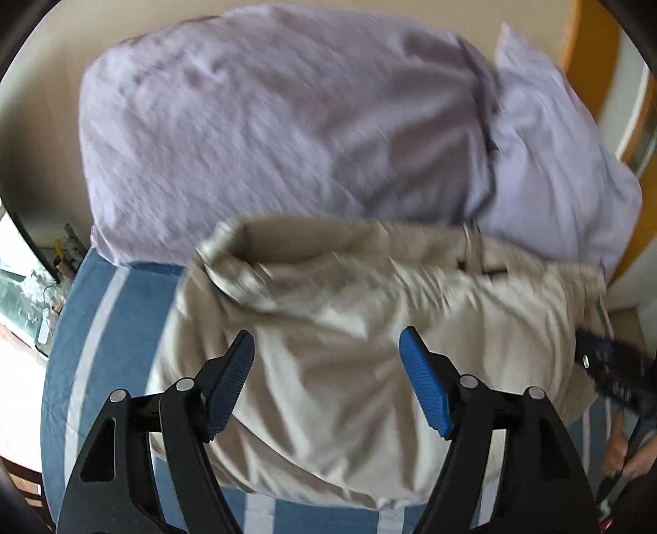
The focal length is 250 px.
Of the point at column 463, row 164 and the point at column 159, row 111, the lower depth value goes to the point at column 159, row 111.
Taking the point at column 236, row 203 as the reference, the point at column 390, row 208 is farther away by four centimetres.
In camera coordinates, the point at column 473, row 110 has a depth of twenty-three centimetres.
